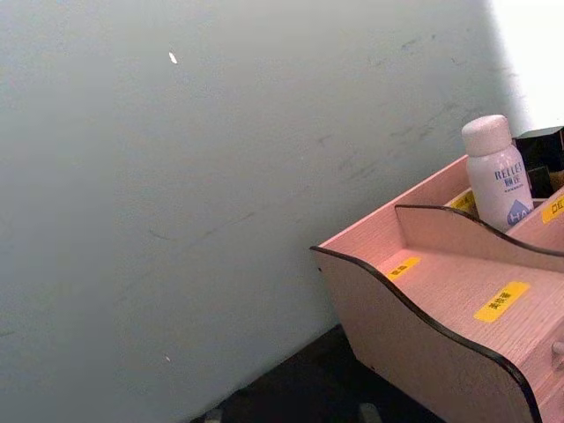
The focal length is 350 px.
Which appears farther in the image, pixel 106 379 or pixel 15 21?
pixel 106 379

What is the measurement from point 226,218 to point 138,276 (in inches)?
4.22

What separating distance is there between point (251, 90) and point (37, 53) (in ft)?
0.614

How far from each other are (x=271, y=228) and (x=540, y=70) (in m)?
0.442

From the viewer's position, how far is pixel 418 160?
44.5cm

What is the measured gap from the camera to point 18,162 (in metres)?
0.302

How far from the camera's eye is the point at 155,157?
0.339 m

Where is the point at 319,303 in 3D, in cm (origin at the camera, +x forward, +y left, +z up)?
(44.1, -4.6, -12.4)

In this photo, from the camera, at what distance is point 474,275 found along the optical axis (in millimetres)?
311

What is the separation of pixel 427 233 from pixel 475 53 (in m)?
0.254

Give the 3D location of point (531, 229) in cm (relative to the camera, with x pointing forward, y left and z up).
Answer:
(31.2, -22.5, -2.1)

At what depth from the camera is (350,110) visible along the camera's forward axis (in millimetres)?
397

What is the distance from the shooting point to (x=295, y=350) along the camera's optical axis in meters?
0.442

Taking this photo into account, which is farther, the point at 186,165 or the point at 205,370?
the point at 205,370

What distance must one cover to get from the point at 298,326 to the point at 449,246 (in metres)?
0.207

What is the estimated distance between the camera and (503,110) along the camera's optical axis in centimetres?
47.5

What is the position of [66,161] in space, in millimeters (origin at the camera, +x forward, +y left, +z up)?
(315, 198, 41)

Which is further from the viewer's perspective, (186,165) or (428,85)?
(428,85)

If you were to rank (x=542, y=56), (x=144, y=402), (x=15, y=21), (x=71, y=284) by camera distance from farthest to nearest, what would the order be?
(x=542, y=56) > (x=144, y=402) > (x=71, y=284) > (x=15, y=21)

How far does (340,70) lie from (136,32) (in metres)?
0.209

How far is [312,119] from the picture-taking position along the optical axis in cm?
38.5

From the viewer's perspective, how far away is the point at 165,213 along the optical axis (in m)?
0.354

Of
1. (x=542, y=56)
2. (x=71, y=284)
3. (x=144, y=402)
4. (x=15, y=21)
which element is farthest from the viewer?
(x=542, y=56)
